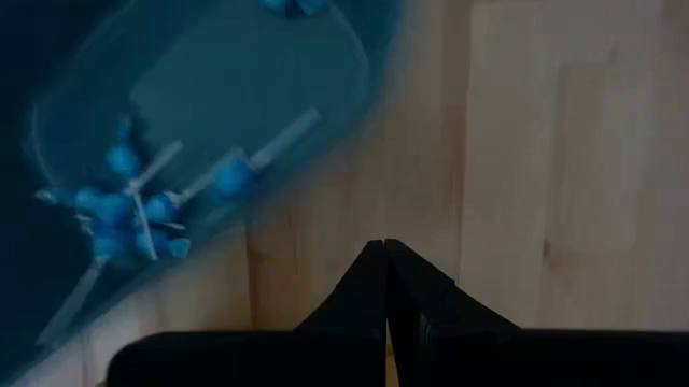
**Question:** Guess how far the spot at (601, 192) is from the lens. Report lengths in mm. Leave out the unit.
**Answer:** 192

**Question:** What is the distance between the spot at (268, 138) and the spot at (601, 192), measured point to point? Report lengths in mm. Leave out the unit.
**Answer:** 197

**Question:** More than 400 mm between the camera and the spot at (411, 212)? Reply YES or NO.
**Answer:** NO

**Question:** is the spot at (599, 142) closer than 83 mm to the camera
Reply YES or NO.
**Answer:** NO

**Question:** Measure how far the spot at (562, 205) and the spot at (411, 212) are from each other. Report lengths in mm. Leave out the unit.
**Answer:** 85

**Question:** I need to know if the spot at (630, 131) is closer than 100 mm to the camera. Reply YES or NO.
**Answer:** NO

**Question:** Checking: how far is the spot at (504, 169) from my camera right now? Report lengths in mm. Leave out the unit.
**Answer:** 200

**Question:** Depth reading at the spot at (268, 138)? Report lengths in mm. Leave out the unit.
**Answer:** 223

